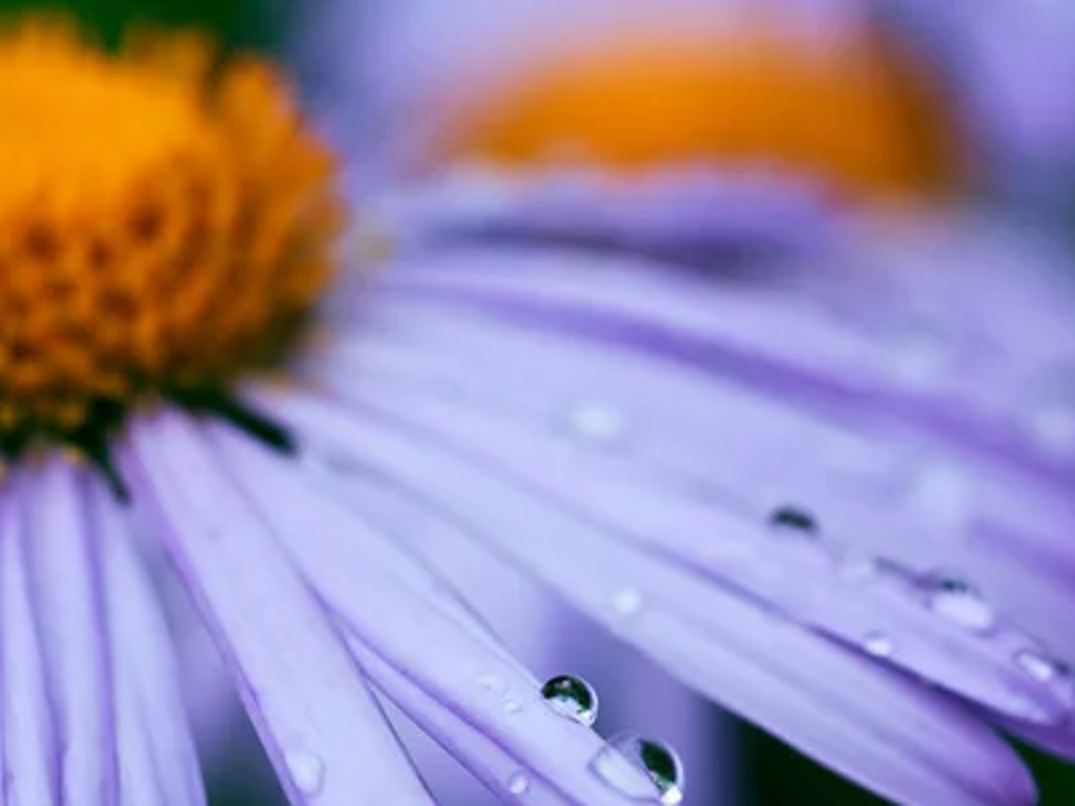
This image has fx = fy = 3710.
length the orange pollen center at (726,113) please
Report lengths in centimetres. ~1.6 centimetres
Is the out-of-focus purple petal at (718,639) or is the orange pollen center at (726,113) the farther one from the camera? the orange pollen center
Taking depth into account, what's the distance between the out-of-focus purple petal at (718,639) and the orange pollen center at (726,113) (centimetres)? ~5.3 centimetres
